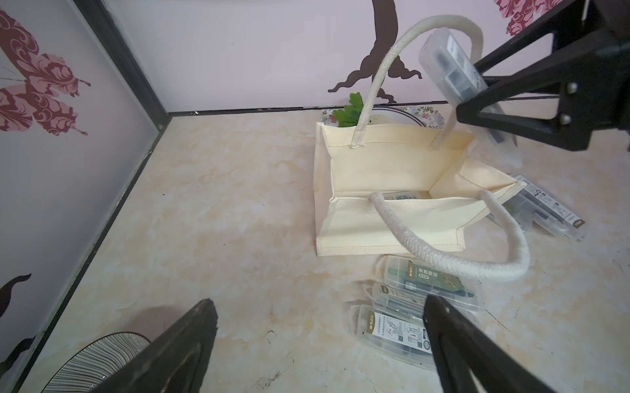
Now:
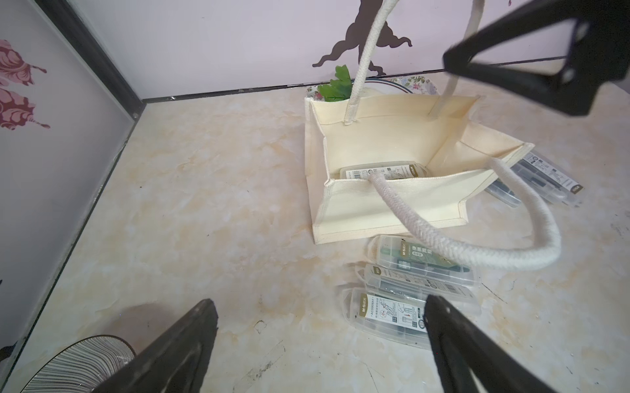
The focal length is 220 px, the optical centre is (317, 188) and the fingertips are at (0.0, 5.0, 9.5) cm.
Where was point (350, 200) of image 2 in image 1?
[352, 216]
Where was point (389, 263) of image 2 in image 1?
[396, 283]
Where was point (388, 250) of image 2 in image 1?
[396, 270]
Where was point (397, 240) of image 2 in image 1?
[404, 262]
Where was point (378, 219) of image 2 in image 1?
[380, 238]
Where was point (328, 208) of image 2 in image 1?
[331, 223]
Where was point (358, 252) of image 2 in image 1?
[366, 271]
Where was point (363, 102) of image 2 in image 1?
[369, 130]
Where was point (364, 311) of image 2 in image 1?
[371, 328]
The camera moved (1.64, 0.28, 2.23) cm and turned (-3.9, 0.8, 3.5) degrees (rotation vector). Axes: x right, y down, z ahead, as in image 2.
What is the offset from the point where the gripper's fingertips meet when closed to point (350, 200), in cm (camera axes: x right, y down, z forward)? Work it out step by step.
Match in image 1: (352, 216)
Lens distortion: small
With the camera's turn undone = (352, 216) rotated by (3.9, -0.8, -3.5) degrees = (350, 199)
Parallax in y = 199 - 200 = -1 px, too small to triangulate
Depth ≈ 25.1 cm
Right of the camera ≈ 3.8 cm
Down from the camera ≈ 1.2 cm
From the fingertips = (right, down, depth) - fingertips = (3.8, 1.2, 25.1) - (0.0, 5.0, 9.5) = (3.8, -3.8, 15.6) cm
If I closed now, would that point be between the fingertips? no
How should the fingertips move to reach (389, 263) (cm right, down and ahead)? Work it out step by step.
Match in image 1: (396, 283)
Lens distortion: small
With the camera's turn undone = (396, 283) rotated by (3.9, -0.8, -3.5) degrees = (396, 261)
Parallax in x = 396 - 389 = 7 px, too small to triangulate
Depth ≈ 29.6 cm
Right of the camera ≈ 9.7 cm
Down from the camera ≈ 9.4 cm
From the fingertips = (right, down, depth) - fingertips = (9.7, 9.4, 29.6) - (0.0, 5.0, 9.5) = (9.7, 4.4, 20.1) cm
If I closed now, would that point be between the fingertips? no
